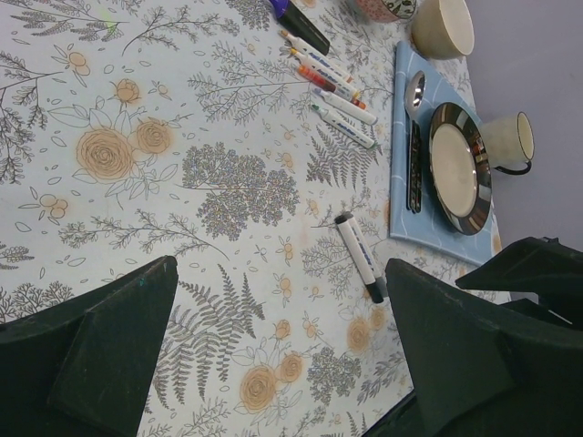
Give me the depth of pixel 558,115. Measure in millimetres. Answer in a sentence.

It's about 669 mm away.

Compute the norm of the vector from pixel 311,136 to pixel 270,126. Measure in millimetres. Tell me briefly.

Best guess: 59 mm.

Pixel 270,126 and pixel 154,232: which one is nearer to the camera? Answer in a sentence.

That's pixel 154,232.

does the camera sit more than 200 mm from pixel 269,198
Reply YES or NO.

YES

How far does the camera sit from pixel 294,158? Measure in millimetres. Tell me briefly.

387 mm from the camera.

